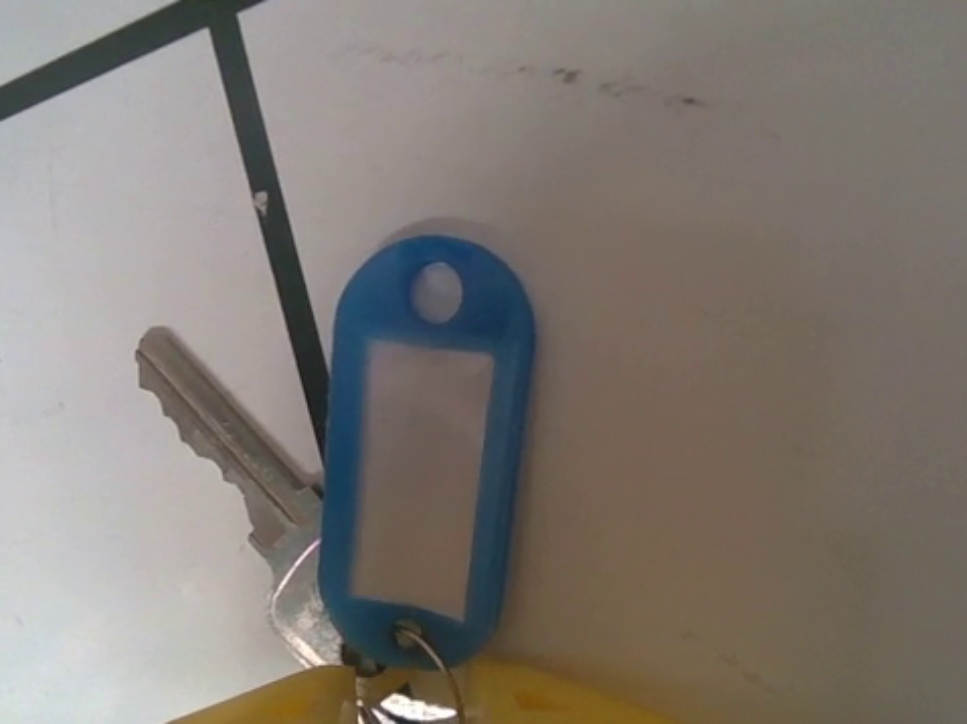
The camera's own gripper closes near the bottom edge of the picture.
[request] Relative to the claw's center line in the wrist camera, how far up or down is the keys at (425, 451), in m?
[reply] 0.028 m up
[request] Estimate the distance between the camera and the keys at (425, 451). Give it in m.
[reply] around 0.090 m
